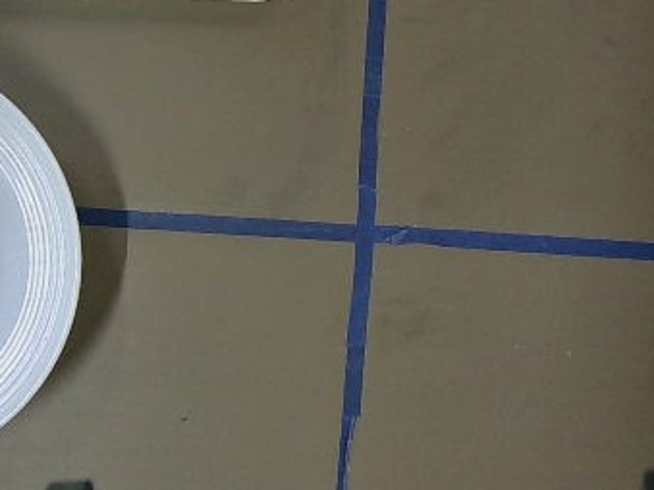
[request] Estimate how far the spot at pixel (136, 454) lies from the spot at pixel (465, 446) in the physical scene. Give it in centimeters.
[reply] About 18.6 cm.
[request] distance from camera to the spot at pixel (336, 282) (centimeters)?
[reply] Depth: 50.6 cm.
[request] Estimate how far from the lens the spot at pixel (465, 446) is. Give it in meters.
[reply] I'd estimate 0.517 m.
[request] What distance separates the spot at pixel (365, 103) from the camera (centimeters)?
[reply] It's about 49.6 cm away.
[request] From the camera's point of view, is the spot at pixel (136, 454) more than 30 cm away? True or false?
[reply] True.
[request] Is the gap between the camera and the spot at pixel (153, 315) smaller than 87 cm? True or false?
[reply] True.
